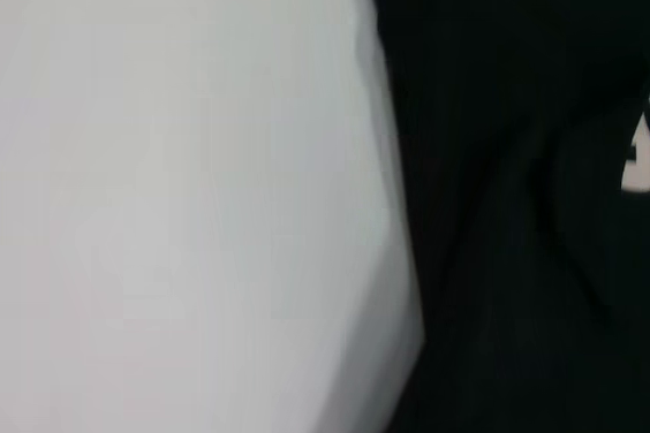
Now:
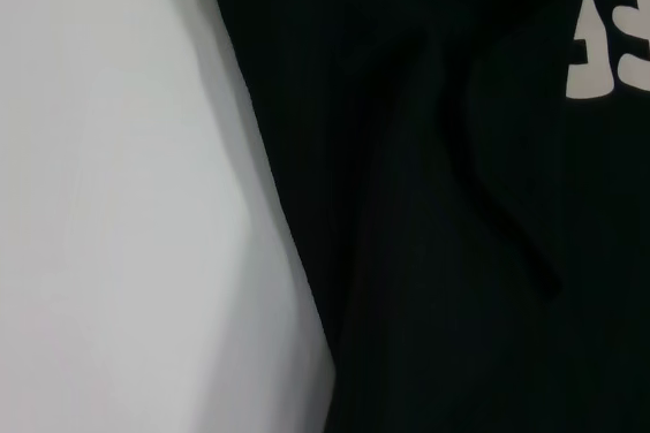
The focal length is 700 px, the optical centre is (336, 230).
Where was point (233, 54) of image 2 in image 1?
[391, 109]
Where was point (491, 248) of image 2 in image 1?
[559, 291]
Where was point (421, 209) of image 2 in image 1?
[514, 249]
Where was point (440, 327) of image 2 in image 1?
[519, 345]
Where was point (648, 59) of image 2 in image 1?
out of view
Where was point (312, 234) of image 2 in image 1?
[433, 254]
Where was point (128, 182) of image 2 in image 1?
[315, 189]
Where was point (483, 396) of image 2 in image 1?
[543, 409]
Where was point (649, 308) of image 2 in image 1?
out of view
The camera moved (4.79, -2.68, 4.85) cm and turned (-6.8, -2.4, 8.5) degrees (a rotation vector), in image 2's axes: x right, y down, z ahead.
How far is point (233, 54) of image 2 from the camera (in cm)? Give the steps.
Same point in image 1: (391, 109)
Lens distortion: small
Without the rotation = (391, 109) rotated by (6.8, 2.4, -8.5) degrees = (397, 12)
Shift in x = 397 - 233 = 164 px
Pixels from centre = 397 - 336 = 61 px
Depth = (focal length * move right - pixels from centre * move ahead) / shift = (700 * 4.79 - 61 * 4.85) / 164 = (3353 - 295.85) / 164 = 3057.15 / 164 = 18.6 cm
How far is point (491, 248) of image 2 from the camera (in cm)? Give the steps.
Same point in image 1: (559, 291)
Lens distortion: small
Without the rotation = (559, 291) rotated by (6.8, 2.4, -8.5) degrees = (592, 172)
Shift in x = 592 - 491 = 101 px
Pixels from centre = 592 - 336 = 256 px
Depth = (focal length * move right - pixels from centre * move ahead) / shift = (700 * 4.79 - 256 * 4.85) / 101 = (3353 - 1241.6) / 101 = 2111.4 / 101 = 20.9 cm
